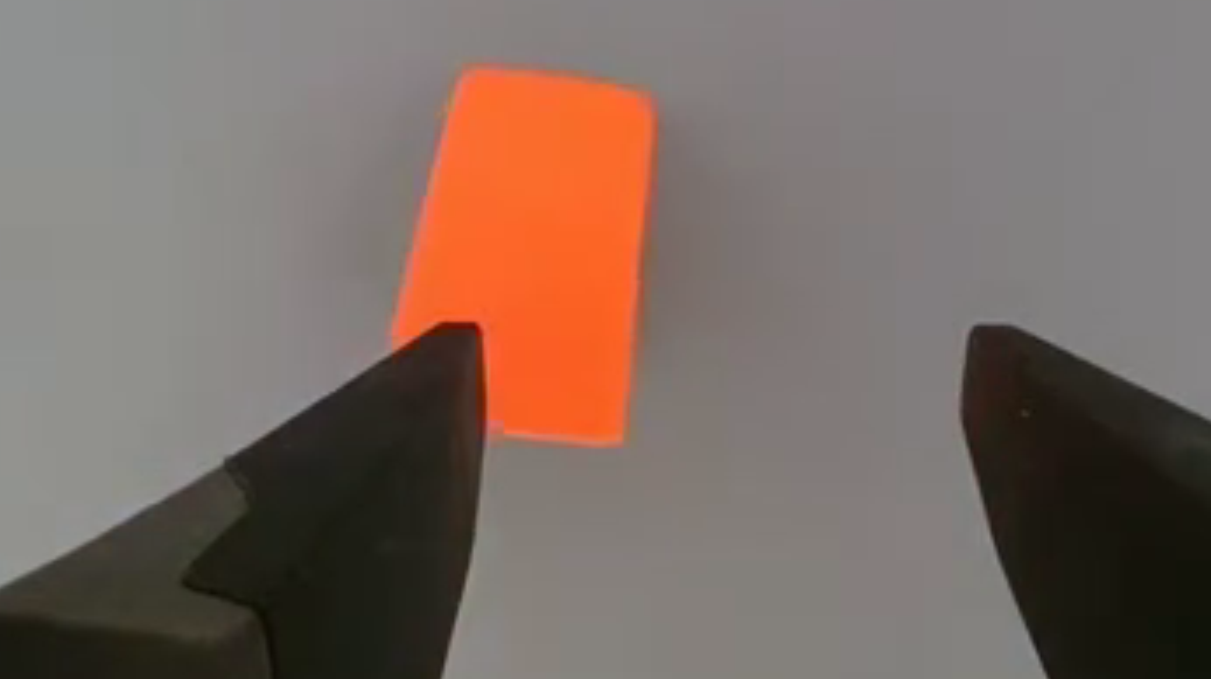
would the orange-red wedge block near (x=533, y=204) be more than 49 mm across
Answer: No.
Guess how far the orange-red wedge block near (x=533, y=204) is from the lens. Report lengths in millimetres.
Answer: About 149 mm.
